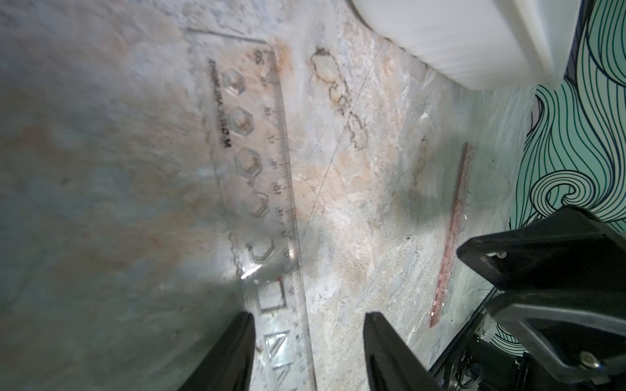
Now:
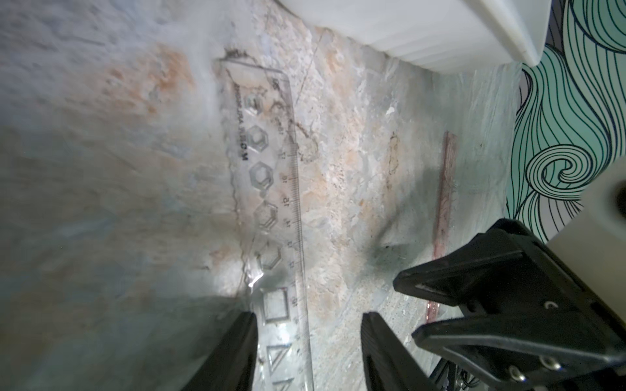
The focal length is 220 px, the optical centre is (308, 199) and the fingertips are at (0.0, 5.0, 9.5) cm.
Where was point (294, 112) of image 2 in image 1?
[355, 105]
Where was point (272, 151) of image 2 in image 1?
[335, 135]
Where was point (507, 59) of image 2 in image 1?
[531, 79]
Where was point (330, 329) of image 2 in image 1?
[358, 301]
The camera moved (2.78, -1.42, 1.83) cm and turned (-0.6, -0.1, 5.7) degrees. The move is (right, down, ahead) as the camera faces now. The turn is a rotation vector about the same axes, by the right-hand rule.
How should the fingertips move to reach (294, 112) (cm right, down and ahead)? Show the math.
Same point in image 1: (355, 105)
Lens distortion: small
Without the rotation = (355, 105) rotated by (0.6, 0.1, -5.7) degrees = (346, 98)
Parallax in x = 346 - 294 = 52 px
Pixels from centre = 346 - 308 = 38 px
Depth = (focal length × move right - pixels from centre × move ahead) / parallax = (220 × 2.78 - 38 × 1.83) / 52 = (611.6 - 69.54) / 52 = 542.06 / 52 = 10.4 cm
Right of the camera ≈ -0.7 cm
Down from the camera ≈ -3.9 cm
Offset = (right, down, depth) - fingertips = (-0.7, -3.9, 10.4) - (0.0, 5.0, 9.5) = (-0.7, -8.9, 0.9) cm
Between the fingers? no
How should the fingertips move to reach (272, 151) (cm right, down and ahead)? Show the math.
Same point in image 1: (335, 135)
Lens distortion: small
Without the rotation = (335, 135) rotated by (0.6, 0.1, -5.7) degrees = (329, 130)
Parallax in x = 329 - 272 = 57 px
Pixels from centre = 329 - 308 = 21 px
Depth = (focal length × move right - pixels from centre × move ahead) / parallax = (220 × 2.78 - 21 × 1.83) / 57 = (611.6 - 38.43) / 57 = 573.17 / 57 = 10.1 cm
Right of the camera = (x - centre x) × depth / focal length = (272 - 308) × 10.1 / 220 = -1.7 cm
Down from the camera = (y - centre y) × depth / focal length = (151 - 199) × 10.1 / 220 = -2.2 cm
Offset = (right, down, depth) - fingertips = (-1.7, -2.2, 10.1) - (0.0, 5.0, 9.5) = (-1.7, -7.2, 0.6) cm
Between the fingers? no
